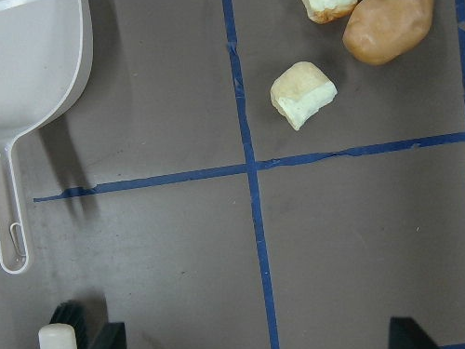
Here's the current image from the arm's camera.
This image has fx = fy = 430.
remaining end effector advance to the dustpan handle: 26 centimeters
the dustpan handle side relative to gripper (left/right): left
